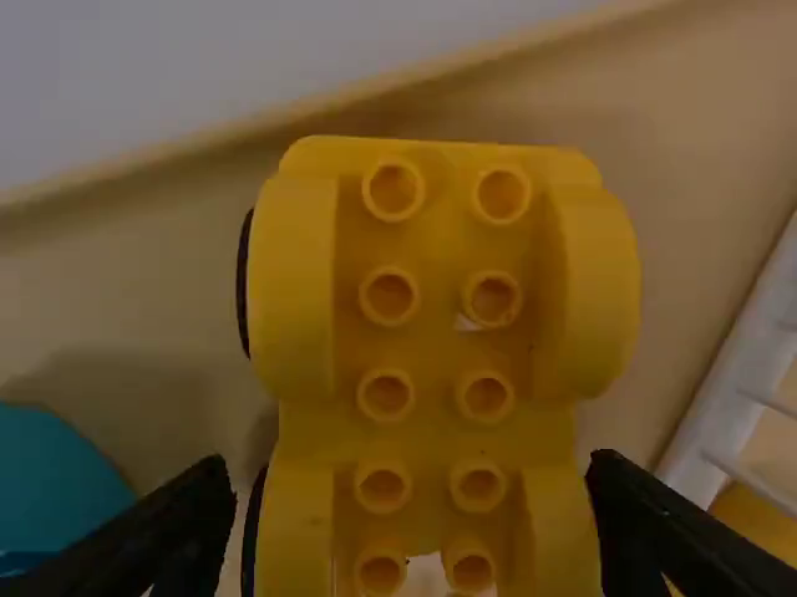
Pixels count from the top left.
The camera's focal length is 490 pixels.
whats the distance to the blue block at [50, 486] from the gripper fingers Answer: approximately 6 cm
